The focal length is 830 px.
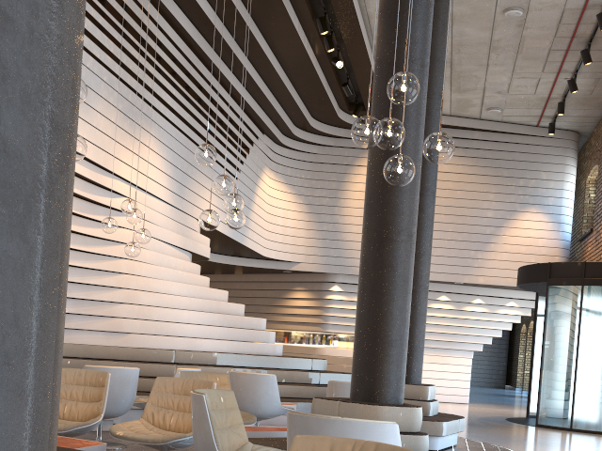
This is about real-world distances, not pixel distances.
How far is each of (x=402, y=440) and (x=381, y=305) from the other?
0.92m

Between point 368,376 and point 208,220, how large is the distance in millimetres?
1850

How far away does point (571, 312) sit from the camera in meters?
13.7

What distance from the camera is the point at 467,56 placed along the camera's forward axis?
14780 millimetres

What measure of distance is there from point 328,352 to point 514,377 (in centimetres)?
1659

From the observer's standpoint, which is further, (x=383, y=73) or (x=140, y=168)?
(x=140, y=168)

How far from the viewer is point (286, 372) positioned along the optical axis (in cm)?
1104

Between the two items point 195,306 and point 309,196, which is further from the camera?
point 309,196

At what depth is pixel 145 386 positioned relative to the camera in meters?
9.81

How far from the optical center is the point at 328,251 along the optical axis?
711 inches

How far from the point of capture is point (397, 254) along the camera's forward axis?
570cm

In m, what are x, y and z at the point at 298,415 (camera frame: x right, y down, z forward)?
(-0.01, 0.85, 3.66)

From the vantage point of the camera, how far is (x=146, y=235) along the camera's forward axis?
8587 millimetres

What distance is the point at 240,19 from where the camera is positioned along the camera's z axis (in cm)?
1225

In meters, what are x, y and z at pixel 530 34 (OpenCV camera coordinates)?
(3.54, -2.89, 13.67)

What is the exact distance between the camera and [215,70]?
43.8 ft

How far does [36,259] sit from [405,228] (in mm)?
5281

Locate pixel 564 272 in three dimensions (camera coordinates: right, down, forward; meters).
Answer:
(4.35, 0.80, 13.96)

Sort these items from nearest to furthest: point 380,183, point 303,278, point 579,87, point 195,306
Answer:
point 380,183
point 195,306
point 579,87
point 303,278

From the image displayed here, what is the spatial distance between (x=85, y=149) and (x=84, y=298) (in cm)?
499

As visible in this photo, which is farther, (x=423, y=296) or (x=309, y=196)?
(x=309, y=196)

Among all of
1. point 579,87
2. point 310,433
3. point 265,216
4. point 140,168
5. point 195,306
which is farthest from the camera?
point 265,216

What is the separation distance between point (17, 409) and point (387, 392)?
521 cm
